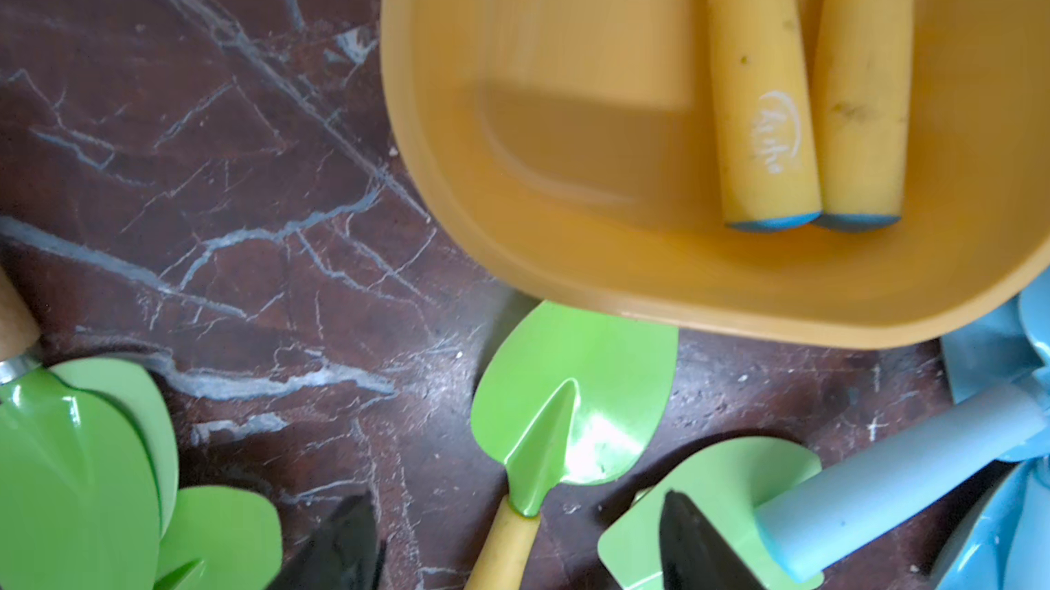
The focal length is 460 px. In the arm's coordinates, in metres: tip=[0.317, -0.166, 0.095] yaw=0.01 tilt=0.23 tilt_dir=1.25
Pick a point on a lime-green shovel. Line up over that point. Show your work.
Lime-green shovel: pixel (575, 386)
Spot straight below the gripper: (500, 350)
Offset right in the image ≈ 0.028 m
Offset up in the image ≈ -0.014 m
Image right, in the arm's axes = (cos(yaw), sin(yaw)) = (cos(0.01), sin(0.01)) = (1.000, 0.010)
Image up, in the arm's axes = (-sin(yaw), cos(yaw)) = (-0.010, 1.000)
Move = offset right × image right + offset up × image up = 0.028 × (1.000, 0.010) + (-0.014) × (-0.010, 1.000) = (0.028, -0.014) m
New position = tip + move = (0.317, -0.166) + (0.028, -0.014) = (0.345, -0.180) m
Length of the move = √(0.028² + (-0.014)²) = 0.031 m
Lined up before the move (within 0.02 m)? 0.031 ≥ 0.02, so no
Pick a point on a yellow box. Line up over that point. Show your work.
Yellow box: pixel (542, 12)
Spot straight below the gripper: (500, 350)
Offset right in the image ≈ 0.014 m
Offset up in the image ≈ 0.107 m
Image right, in the arm's axes = (cos(yaw), sin(yaw)) = (cos(0.01), sin(0.01)) = (1.000, 0.010)
Image up, in the arm's axes = (-sin(yaw), cos(yaw)) = (-0.010, 1.000)
Move = offset right × image right + offset up × image up = 0.014 × (1.000, 0.010) + 0.107 × (-0.010, 1.000) = (0.013, 0.107) m
New position = tip + move = (0.317, -0.166) + (0.013, 0.107) = (0.330, -0.059) m
Length of the move = √(0.013² + 0.107²) = 0.108 m
Lined up before the move (within 0.02 m)? 0.108 ≥ 0.02, so no
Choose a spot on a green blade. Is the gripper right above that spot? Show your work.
Green blade: pixel (53, 469)
Spot straight below the gripper: (500, 350)
Offset right in the image ≈ -0.168 m
Offset up in the image ≈ -0.042 m
Image right, in the arm's axes = (cos(yaw), sin(yaw)) = (cos(0.01), sin(0.01)) = (1.000, 0.010)
Image up, in the arm's axes = (-sin(yaw), cos(yaw)) = (-0.010, 1.000)
Move = offset right × image right + offset up × image up = -0.168 × (1.000, 0.010) + (-0.042) × (-0.010, 1.000) = (-0.168, -0.044) m
New position = tip + move = (0.317, -0.166) + (-0.168, -0.044) = (0.149, -0.210) m
Length of the move = √((-0.168)² + (-0.044)²) = 0.174 m
Lined up (within 0.02 m)? 0.174 ≥ 0.02, so no
